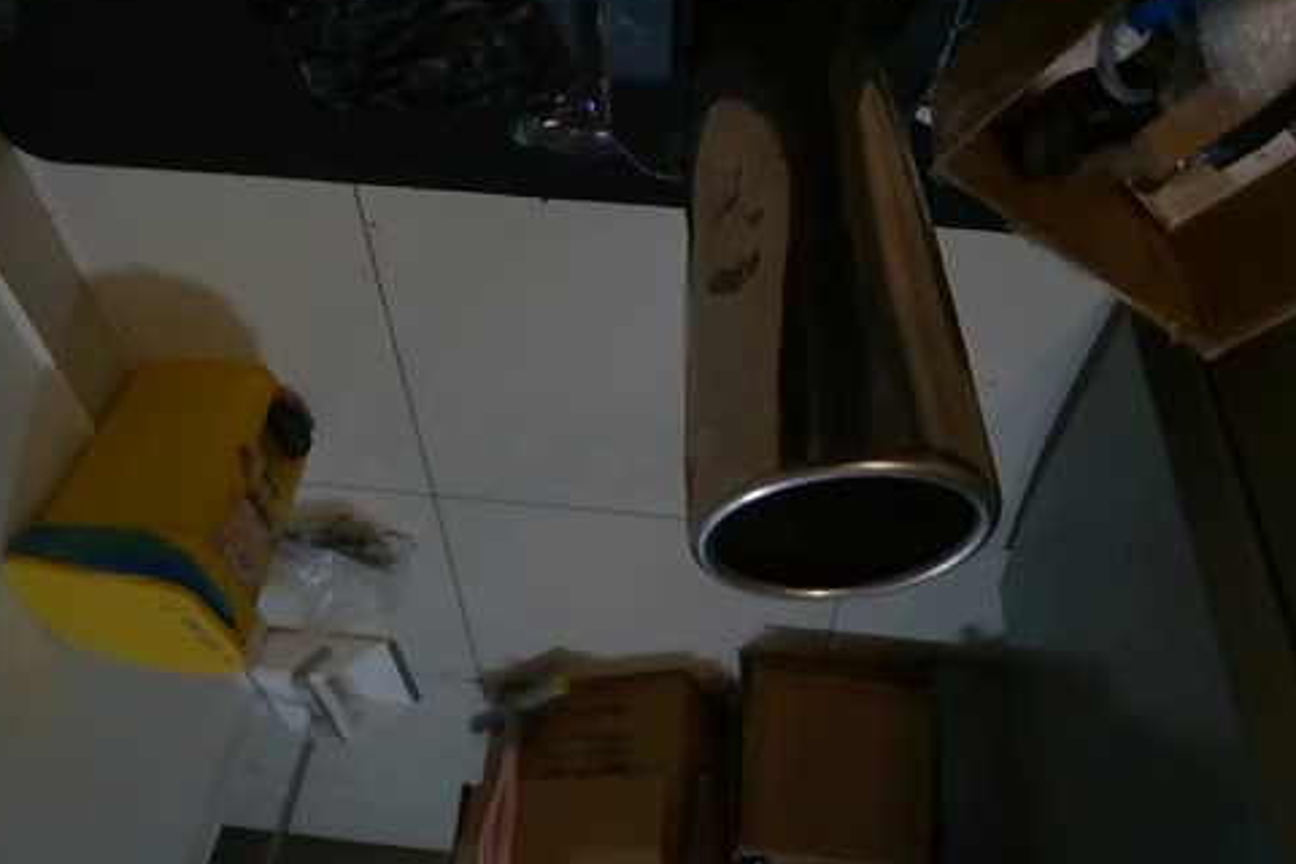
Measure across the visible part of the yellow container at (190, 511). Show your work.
True span ≈ 20.4 cm
Endpoints: (69, 477), (279, 537)
Apparent span = √((279 − 69)² + (537 − 477)²) = 218 px
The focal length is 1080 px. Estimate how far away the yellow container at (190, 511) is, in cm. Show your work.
Depth = focal length × true span ÷ apparent span = 1080 × 20.4 ÷ 218 = 101.1 cm
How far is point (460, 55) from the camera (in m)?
0.672
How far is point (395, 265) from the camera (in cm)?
95.9
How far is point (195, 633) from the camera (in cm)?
96.8
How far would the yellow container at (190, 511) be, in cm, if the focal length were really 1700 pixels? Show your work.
Depth = focal length × true span ÷ apparent span = 1700 × 20.4 ÷ 218 = 159.1 cm
